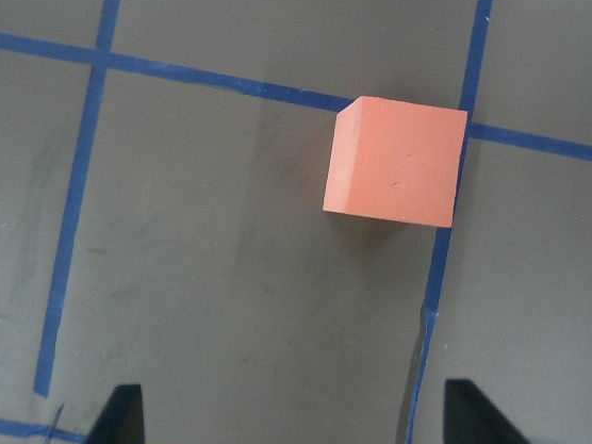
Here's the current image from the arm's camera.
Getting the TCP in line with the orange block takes 0.061 m to the right and 0.073 m up.
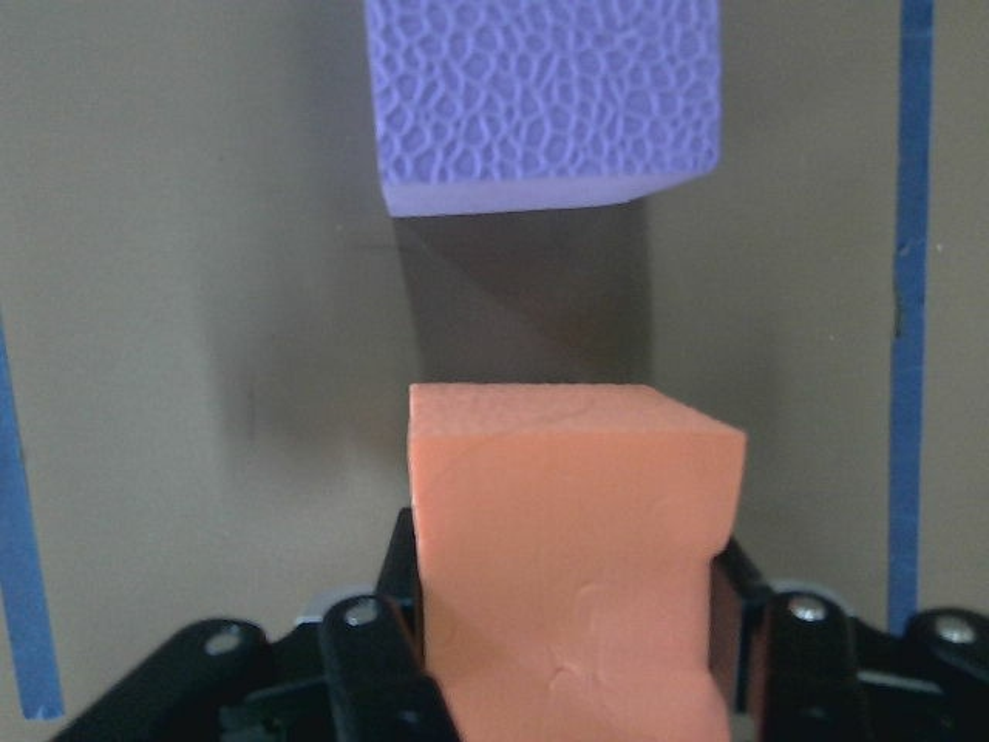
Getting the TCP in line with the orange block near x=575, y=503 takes 0.001 m to the right and 0.022 m up.
